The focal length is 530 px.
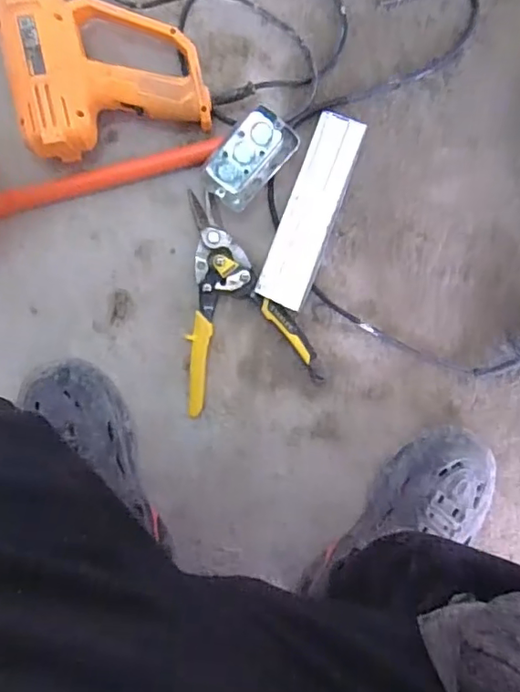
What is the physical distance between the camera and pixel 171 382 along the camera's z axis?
1.938 feet

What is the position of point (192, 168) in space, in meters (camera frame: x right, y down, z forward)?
(-0.072, -0.191, 0.560)

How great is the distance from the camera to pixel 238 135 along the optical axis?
21.43 inches

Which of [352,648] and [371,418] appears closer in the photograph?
[352,648]

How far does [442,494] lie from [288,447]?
171 mm

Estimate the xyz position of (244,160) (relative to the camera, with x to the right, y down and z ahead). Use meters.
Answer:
(-0.016, -0.199, 0.556)

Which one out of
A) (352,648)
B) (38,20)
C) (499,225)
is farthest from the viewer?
(499,225)

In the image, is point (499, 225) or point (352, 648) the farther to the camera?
point (499, 225)

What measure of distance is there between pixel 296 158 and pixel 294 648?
446mm

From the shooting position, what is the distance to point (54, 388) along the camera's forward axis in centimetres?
55.3

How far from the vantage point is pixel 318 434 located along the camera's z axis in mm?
598

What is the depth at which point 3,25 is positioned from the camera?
1.633 feet

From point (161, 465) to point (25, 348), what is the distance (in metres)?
0.20

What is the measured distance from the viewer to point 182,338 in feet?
1.92

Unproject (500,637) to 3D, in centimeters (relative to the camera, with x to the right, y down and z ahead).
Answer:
(11.4, 13.8, 25.2)

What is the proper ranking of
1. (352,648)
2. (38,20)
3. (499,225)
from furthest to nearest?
(499,225) > (38,20) > (352,648)

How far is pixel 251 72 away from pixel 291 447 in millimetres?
417

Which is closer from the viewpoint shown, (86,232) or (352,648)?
(352,648)

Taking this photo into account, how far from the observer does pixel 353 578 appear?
0.49m

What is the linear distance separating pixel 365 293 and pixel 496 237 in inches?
6.19

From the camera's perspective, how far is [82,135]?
524 millimetres

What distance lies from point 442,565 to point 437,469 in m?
0.17

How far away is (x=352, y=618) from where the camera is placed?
405mm
